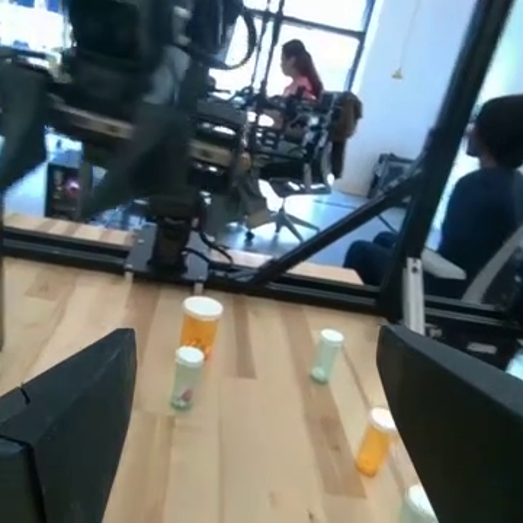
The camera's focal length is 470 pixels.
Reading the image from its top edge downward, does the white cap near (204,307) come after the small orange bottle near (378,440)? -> no
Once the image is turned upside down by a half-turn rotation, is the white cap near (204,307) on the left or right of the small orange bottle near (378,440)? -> right
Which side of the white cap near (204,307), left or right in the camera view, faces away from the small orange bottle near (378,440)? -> left
